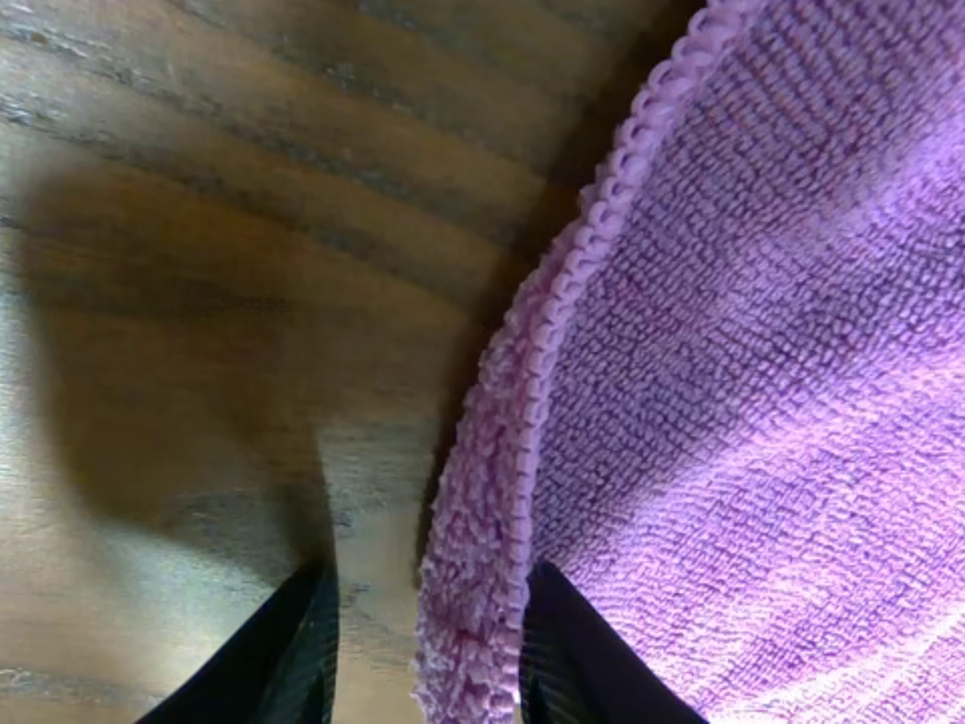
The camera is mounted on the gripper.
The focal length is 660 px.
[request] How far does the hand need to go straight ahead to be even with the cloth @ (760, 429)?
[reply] Approx. 0.3 in.
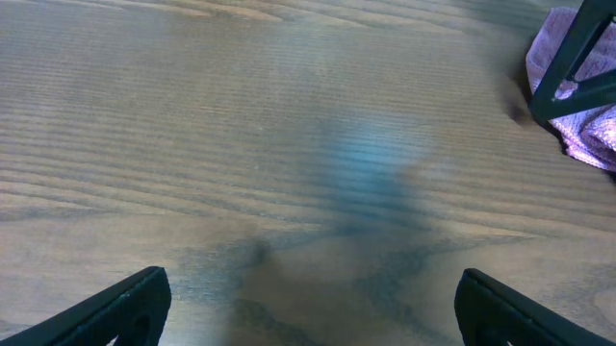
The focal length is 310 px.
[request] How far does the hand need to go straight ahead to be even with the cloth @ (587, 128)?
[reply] Approx. 5.1 in.
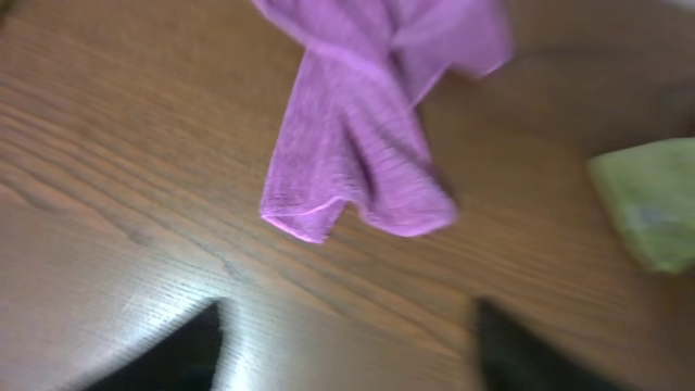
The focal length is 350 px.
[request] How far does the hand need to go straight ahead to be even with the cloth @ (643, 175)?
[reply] Approx. 7.6 in.
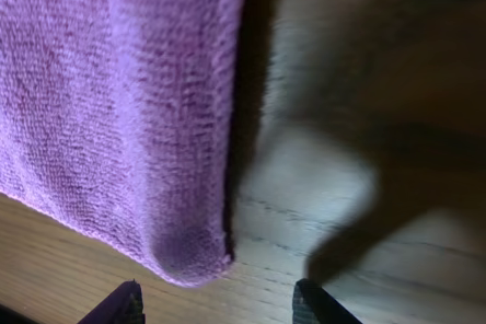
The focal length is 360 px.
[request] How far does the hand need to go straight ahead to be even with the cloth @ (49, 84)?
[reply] Approx. 1.2 in.
